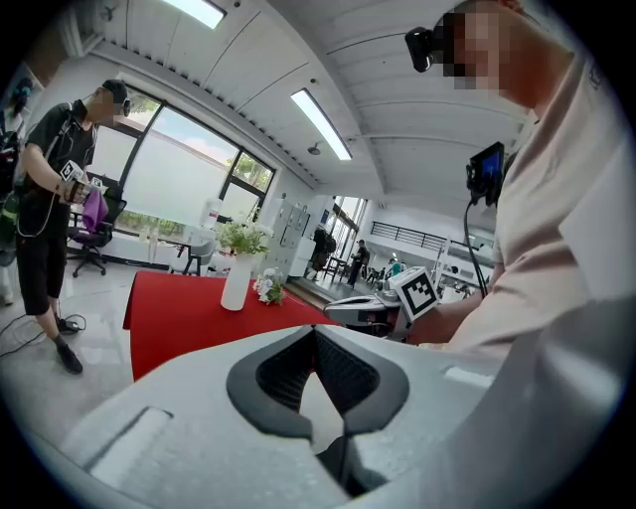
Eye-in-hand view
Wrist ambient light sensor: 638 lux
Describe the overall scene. This is a wide fisheye view of a bright indoor space with large windows, seen from above a gripper with dark jaws. A table with a red cloth holds flowers and a white vase, and a person in a light shirt stands close by on the right with a handheld device bearing a black-and-white marker. Another person in dark clothes stands on the left holding something purple, and more people are visible in the background.
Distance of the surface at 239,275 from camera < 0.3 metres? No
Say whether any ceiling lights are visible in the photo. Yes, there are long, bright lights on the ceiling.
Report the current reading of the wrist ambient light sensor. 638 lux
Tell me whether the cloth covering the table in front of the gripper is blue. No, the cloth is red.
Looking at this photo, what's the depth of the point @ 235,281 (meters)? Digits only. 0.53
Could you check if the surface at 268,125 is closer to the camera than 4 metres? Yes
